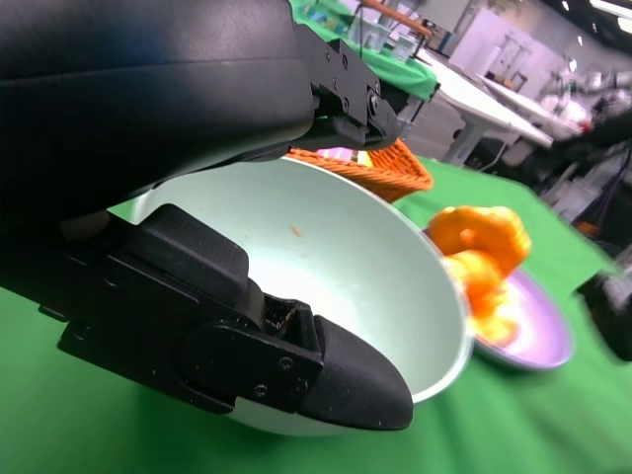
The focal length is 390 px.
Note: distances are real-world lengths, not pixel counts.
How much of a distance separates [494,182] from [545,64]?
540.5cm

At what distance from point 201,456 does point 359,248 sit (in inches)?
7.21

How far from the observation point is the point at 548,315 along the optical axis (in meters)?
0.450

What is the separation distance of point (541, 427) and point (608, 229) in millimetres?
3010

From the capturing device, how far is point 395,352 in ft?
0.838

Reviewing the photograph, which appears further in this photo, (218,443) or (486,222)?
(486,222)

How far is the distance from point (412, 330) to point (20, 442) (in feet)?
0.722

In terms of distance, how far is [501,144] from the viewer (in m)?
1.925

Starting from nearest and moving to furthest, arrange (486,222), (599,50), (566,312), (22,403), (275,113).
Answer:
(275,113), (22,403), (486,222), (566,312), (599,50)

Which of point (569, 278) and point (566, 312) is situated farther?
point (569, 278)

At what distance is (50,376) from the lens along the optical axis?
20.2 cm

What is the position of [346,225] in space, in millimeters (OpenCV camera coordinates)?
(19, -10, 320)

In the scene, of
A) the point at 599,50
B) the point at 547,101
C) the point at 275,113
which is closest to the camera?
the point at 275,113

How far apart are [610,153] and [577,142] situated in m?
0.219

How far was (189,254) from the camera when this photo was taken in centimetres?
7.9

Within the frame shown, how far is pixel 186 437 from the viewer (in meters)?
0.208

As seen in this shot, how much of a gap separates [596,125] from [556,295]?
171.7cm

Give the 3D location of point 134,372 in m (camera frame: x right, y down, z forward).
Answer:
(-0.036, 0.026, 0.073)

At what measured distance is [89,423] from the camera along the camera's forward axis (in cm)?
19.4

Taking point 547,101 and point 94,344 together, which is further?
point 547,101

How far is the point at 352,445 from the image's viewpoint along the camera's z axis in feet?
0.805

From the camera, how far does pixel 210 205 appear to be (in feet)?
0.758

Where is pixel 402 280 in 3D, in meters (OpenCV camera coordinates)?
(0.060, 0.033, 0.291)
